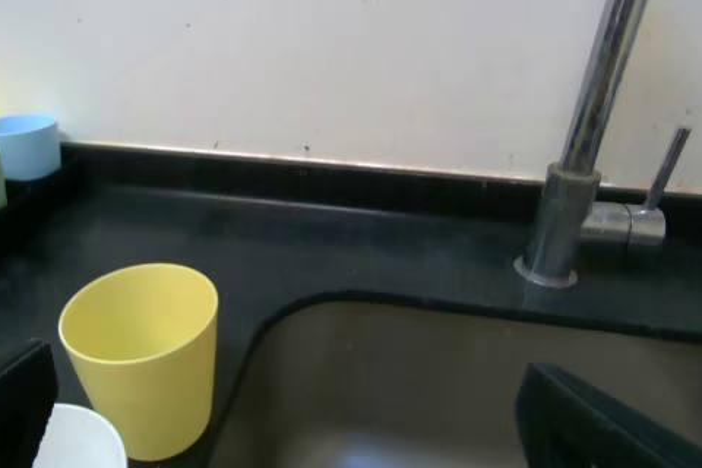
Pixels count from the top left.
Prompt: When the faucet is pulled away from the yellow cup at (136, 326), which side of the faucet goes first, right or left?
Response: right

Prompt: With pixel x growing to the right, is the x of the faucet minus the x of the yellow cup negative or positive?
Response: positive

